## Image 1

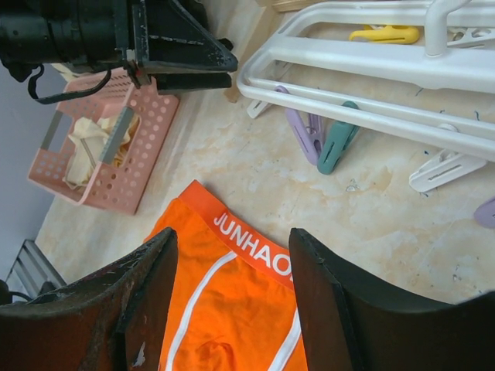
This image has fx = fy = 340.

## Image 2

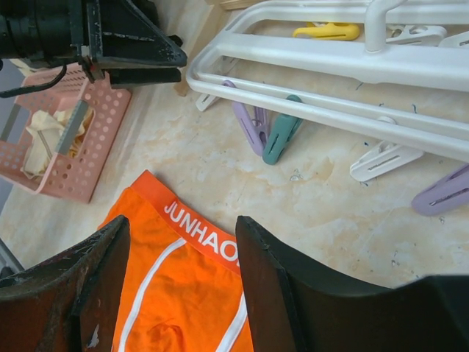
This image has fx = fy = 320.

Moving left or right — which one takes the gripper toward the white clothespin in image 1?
Right.
